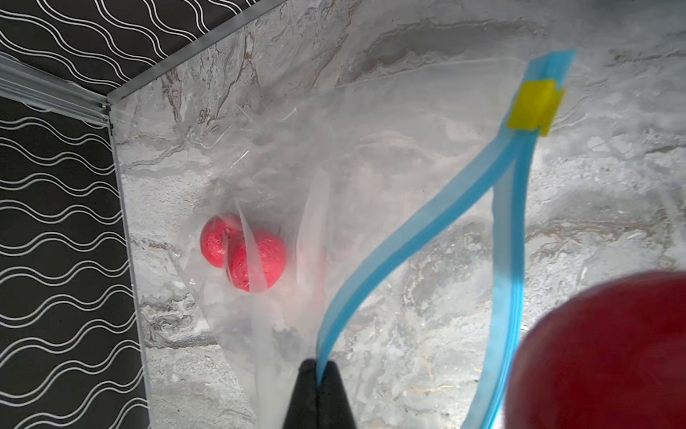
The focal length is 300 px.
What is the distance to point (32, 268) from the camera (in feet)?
1.17

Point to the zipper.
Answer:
(391,245)

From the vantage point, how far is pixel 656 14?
10.39 inches

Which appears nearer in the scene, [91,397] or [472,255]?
[472,255]

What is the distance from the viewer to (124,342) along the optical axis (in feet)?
1.44

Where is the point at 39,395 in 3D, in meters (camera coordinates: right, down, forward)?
(-0.366, 0.204, 0.332)

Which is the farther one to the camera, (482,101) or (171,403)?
(171,403)

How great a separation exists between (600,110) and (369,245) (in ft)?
0.76

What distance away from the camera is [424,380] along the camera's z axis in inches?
11.83

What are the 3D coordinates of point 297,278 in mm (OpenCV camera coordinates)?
(-55, 69, 342)

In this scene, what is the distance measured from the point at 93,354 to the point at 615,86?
2.191ft

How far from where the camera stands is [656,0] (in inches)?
10.40

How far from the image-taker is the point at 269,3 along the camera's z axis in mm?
383

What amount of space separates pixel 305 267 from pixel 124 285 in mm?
341

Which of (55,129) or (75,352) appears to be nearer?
(75,352)

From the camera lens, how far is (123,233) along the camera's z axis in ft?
1.57

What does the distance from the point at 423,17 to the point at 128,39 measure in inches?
15.78

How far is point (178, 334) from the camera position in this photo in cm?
38.5
